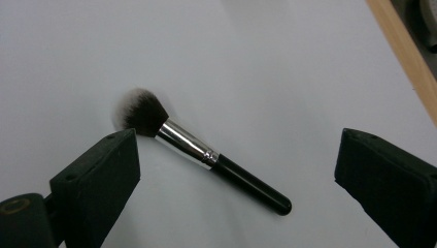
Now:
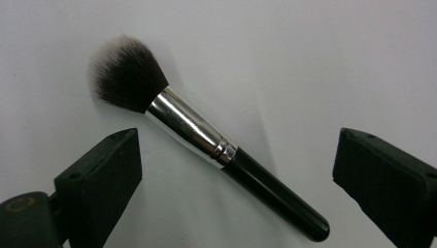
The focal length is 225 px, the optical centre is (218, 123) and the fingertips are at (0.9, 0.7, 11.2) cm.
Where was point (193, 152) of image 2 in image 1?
[189, 160]
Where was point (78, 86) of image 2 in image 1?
[106, 123]
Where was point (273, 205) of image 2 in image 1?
[249, 191]
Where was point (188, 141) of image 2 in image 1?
[185, 152]
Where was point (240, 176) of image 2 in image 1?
[224, 173]
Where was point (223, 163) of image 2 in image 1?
[211, 165]
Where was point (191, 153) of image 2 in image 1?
[188, 161]
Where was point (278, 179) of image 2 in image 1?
[250, 172]
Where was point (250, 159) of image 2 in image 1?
[229, 161]
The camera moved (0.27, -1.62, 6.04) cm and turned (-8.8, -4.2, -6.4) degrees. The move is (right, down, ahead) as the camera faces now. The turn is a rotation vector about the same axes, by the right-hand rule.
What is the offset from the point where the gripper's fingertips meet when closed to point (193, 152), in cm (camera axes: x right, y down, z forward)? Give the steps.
Match in image 1: (189, 160)
Lens distortion: small
Corrected for the turn = (189, 160) rotated by (8.8, 4.2, 6.4) degrees = (204, 123)
Disparity in y = 123 − 152 = -29 px
Pixels from centre = 123 − 123 = 0 px
Depth = (focal length × move down − pixels from centre × move ahead) ÷ disparity = (225 × (-1.62) − 0 × 6.04) ÷ (-29) = (-364.5 − 0) ÷ (-29) = -364.5 ÷ (-29) = 12.6 cm
Right of the camera = (x − centre x) × depth ÷ focal length = (193 − 218) × 12.6 ÷ 225 = -1.4 cm
Down from the camera = (y − centre y) × depth ÷ focal length = (152 − 123) × 12.6 ÷ 225 = 1.6 cm
Offset = (right, down, depth) − fingertips = (-1.4, 1.6, 12.6) − (0.9, 0.7, 11.2) = (-2.3, 0.9, 1.4) cm
If I closed now, would that point be between the fingertips? maybe
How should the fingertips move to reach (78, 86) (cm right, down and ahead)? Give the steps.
Match in image 1: (106, 123)
Lens distortion: small
Corrected for the turn = (106, 123) rotated by (8.8, 4.2, 6.4) degrees = (127, 77)
Disparity in x = 127 − 78 = 49 px
Pixels from centre = 127 − 218 = -91 px
Depth = (focal length × move right − pixels from centre × move ahead) ÷ disparity = (225 × 0.27 − (-91) × 6.04) ÷ 49 = (60.75 − (-549.64)) ÷ 49 = 610.39 ÷ 49 = 12.5 cm
Right of the camera = (x − centre x) × depth ÷ focal length = (78 − 218) × 12.5 ÷ 225 = -7.8 cm
Down from the camera = (y − centre y) × depth ÷ focal length = (86 − 123) × 12.5 ÷ 225 = -2.1 cm
Offset = (right, down, depth) − fingertips = (-7.8, -2.1, 12.5) − (0.9, 0.7, 11.2) = (-8.7, -2.8, 1.3) cm
If I closed now, would that point be between the fingertips? no
